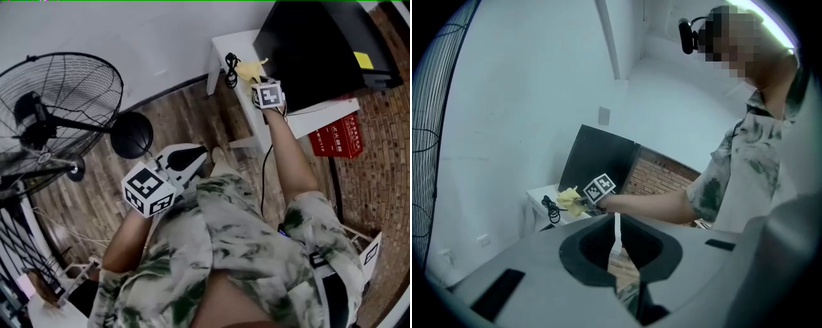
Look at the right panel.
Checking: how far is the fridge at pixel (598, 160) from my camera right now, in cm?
51.8cm
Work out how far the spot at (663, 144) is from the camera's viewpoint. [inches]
45.3in
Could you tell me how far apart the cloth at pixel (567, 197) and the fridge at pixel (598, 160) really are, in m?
0.245m
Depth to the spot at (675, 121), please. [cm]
111.9cm
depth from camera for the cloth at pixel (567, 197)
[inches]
15.0in
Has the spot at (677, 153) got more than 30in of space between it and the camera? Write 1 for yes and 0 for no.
1
